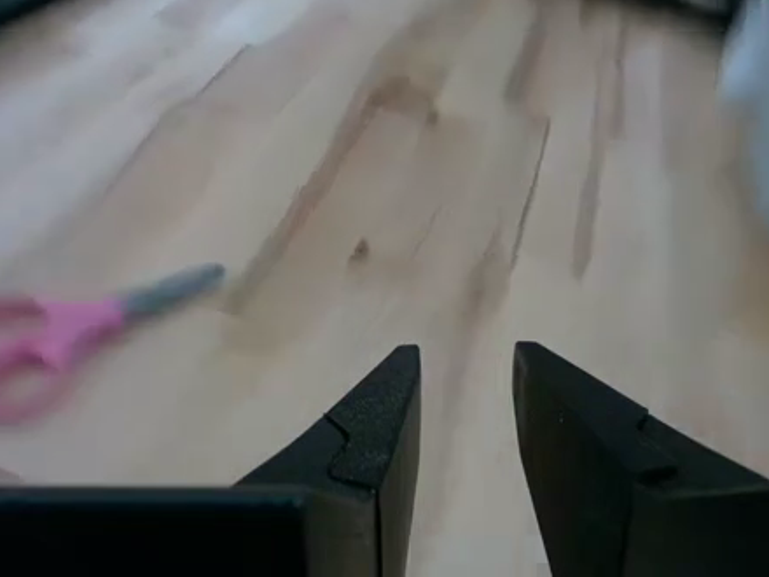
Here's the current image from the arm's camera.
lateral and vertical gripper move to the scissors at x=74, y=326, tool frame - Left: 16 cm, down: 5 cm.
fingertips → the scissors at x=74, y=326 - 21 cm.
